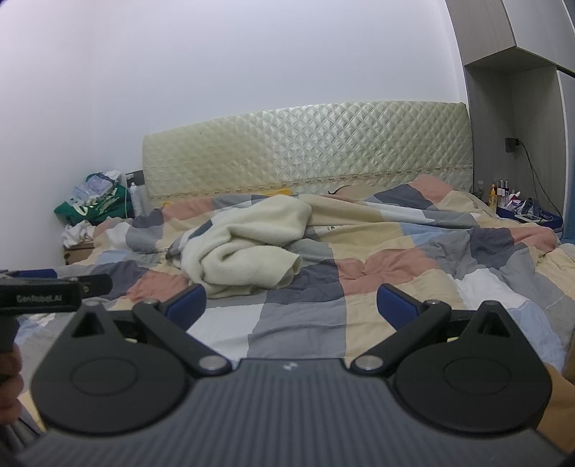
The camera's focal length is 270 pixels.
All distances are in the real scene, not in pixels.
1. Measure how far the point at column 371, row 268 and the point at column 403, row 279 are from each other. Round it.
0.1 m
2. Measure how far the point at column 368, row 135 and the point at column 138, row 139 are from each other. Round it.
1.3 m
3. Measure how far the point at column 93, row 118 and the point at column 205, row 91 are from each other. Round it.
0.9 m
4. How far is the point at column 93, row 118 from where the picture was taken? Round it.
1.3 m
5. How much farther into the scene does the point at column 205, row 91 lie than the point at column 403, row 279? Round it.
0.8 m
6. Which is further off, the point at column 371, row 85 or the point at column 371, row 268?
The point at column 371, row 85
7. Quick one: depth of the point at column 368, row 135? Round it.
1.2 m
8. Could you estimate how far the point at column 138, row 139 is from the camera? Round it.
1.4 m
